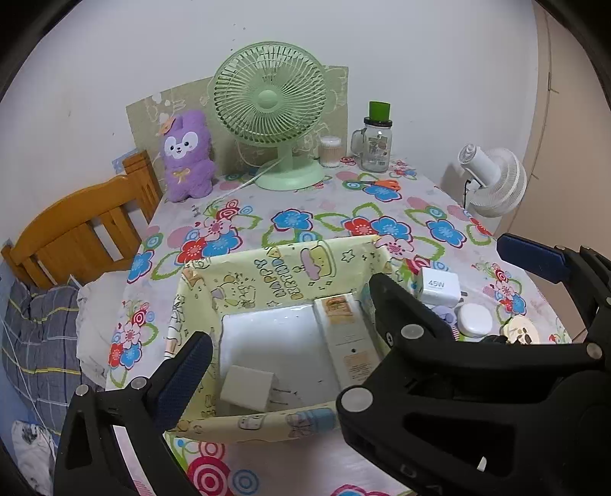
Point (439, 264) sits 12.8 in from the camera.
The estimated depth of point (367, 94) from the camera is 20.5 in.
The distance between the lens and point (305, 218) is 16.5 in.
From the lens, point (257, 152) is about 22.8 in away.
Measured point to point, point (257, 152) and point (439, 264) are 20.7 in apart.
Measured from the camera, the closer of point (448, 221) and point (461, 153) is point (448, 221).
